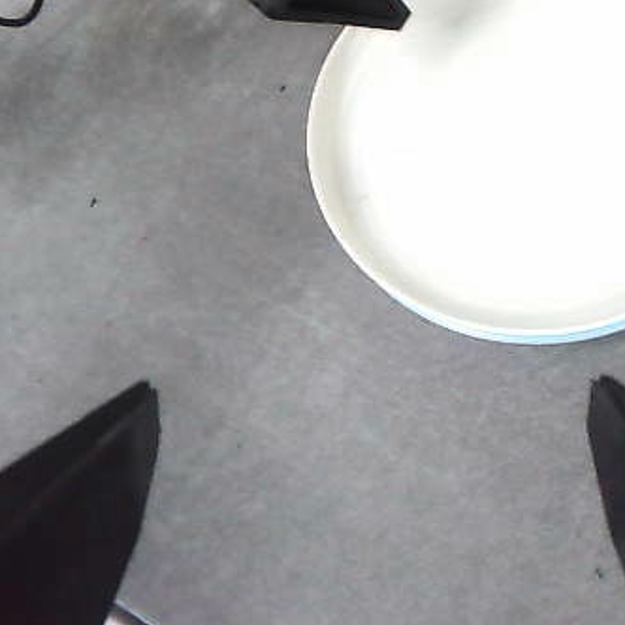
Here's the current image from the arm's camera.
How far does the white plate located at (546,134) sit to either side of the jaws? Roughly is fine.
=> 8 cm to the right.
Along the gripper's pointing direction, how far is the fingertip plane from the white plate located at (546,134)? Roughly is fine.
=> 28 cm.
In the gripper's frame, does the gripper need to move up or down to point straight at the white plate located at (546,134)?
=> Down.
